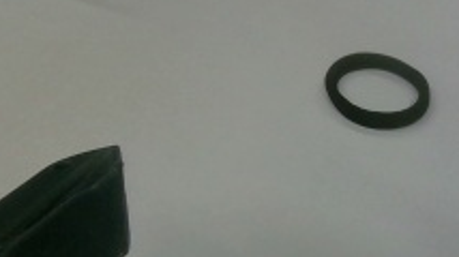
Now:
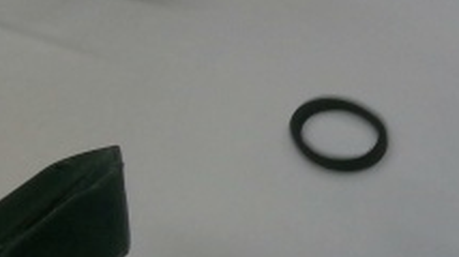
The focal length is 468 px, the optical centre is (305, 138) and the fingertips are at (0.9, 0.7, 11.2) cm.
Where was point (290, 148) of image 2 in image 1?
[324, 104]
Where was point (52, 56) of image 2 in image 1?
[80, 13]
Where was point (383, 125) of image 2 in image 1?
[424, 84]
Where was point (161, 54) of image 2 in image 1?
[191, 12]
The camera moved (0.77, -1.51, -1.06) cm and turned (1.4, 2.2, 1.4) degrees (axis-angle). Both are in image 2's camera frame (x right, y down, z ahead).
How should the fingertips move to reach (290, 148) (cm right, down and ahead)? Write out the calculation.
Match in image 1: (324, 104)
Lens distortion: small
Corrected for the turn = (324, 104) rotated by (-1.4, -2.2, -1.4) degrees = (305, 115)
Parallax in y = 115 - 148 = -33 px
Pixels from centre = 115 - 138 = -23 px
Depth = (focal length * move down - pixels from centre * move ahead) / parallax = (468 * (-1.51) - (-23) * (-1.06)) / (-33) = (-706.68 - 24.38) / (-33) = -731.06 / (-33) = 22.2 cm
Right of the camera = (x - centre x) * depth / focal length = (290 - 305) * 22.2 / 468 = -0.7 cm
Down from the camera = (y - centre y) * depth / focal length = (148 - 138) * 22.2 / 468 = 0.5 cm
From the fingertips = (right, down, depth) - fingertips = (-0.7, 0.5, 22.2) - (0.9, 0.7, 11.2) = (-1.6, -0.2, 11.0) cm
Between the fingers? no
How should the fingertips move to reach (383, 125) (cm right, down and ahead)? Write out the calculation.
Match in image 1: (424, 84)
Lens distortion: small
Corrected for the turn = (424, 84) rotated by (-1.4, -2.2, -1.4) degrees = (404, 93)
Parallax in y = 93 - 125 = -32 px
Pixels from centre = 93 - 138 = -45 px
Depth = (focal length * move down - pixels from centre * move ahead) / parallax = (468 * (-1.51) - (-45) * (-1.06)) / (-32) = (-706.68 - 47.7) / (-32) = -754.38 / (-32) = 23.6 cm
Right of the camera = (x - centre x) * depth / focal length = (383 - 305) * 23.6 / 468 = 3.9 cm
Down from the camera = (y - centre y) * depth / focal length = (125 - 138) * 23.6 / 468 = -0.7 cm
From the fingertips = (right, down, depth) - fingertips = (3.9, -0.7, 23.6) - (0.9, 0.7, 11.2) = (3.0, -1.4, 12.4) cm
Between the fingers? no
